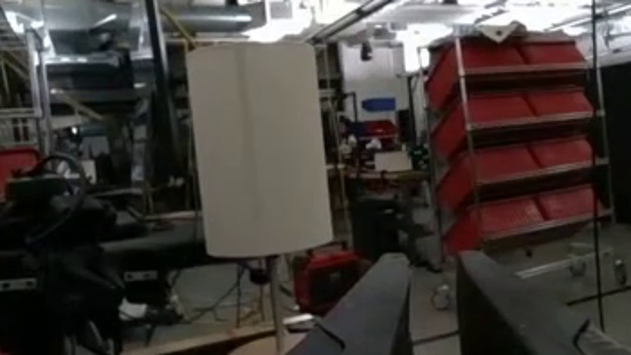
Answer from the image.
Pixel (368, 98) has a depth from the camera of 5.38 metres.
The depth of pixel (431, 83) is 3.62 metres.
The actual distance between pixel (357, 38) and pixel (482, 224) is close to 2.62 metres.
Of pixel (521, 224) and pixel (357, 38), the one in front from the camera's view is pixel (521, 224).
